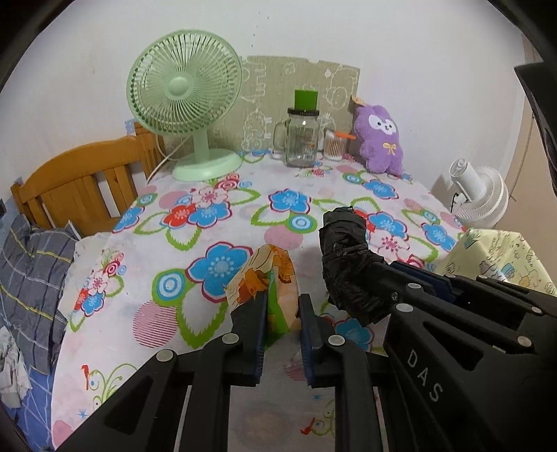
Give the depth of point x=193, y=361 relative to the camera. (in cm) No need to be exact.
7
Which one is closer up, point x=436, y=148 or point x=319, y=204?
point x=319, y=204
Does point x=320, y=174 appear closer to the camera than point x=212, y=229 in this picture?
No.
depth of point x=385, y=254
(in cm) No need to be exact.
28
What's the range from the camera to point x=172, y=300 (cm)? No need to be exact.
21
